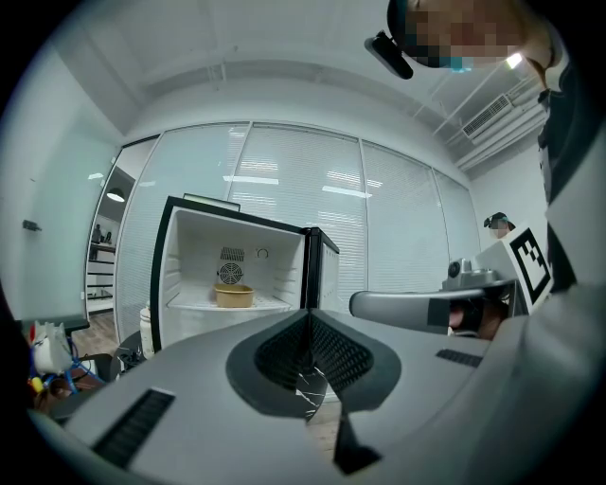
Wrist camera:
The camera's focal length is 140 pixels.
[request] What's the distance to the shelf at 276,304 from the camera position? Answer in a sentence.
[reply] The shelf at 276,304 sits about 18.0 in away.
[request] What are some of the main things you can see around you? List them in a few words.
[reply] Fridge, tan bowl, glass partition, people, black-and-white marker
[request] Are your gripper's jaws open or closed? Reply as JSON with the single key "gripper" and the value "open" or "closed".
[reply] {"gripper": "closed"}
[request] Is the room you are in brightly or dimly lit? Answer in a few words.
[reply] Brightly lit
